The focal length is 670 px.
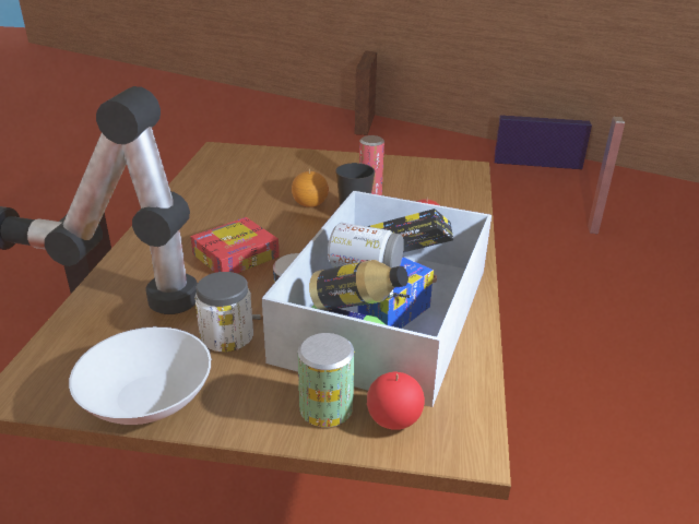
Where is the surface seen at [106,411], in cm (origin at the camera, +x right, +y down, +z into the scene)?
(-33.1, 20.3, 91.4)

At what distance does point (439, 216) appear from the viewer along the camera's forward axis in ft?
3.74

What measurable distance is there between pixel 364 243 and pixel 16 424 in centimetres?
55.4

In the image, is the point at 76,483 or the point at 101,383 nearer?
the point at 101,383

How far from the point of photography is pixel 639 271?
252.7 cm

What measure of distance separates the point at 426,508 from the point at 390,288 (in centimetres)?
85.9

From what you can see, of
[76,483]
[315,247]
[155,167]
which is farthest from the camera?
[76,483]

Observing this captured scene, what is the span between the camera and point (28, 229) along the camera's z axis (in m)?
1.12

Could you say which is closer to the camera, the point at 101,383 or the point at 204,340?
the point at 101,383

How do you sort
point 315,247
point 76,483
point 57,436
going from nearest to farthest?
1. point 57,436
2. point 315,247
3. point 76,483

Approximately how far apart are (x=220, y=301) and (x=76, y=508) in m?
0.92

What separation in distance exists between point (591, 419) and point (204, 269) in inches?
47.44

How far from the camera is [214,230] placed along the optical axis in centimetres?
128.2

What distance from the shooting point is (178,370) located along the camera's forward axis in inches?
38.86

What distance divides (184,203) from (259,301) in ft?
0.69

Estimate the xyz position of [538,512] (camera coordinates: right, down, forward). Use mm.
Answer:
(452, 598, 1601)

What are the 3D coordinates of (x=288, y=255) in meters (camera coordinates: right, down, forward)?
(-0.110, -0.011, 1.220)

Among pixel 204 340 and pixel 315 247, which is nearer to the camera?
pixel 204 340

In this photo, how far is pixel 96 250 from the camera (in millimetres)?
2247

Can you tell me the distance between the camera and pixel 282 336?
0.98 meters

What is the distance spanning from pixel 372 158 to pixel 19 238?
2.317ft

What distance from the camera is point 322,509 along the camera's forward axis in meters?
1.60

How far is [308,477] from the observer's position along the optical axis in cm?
167.9
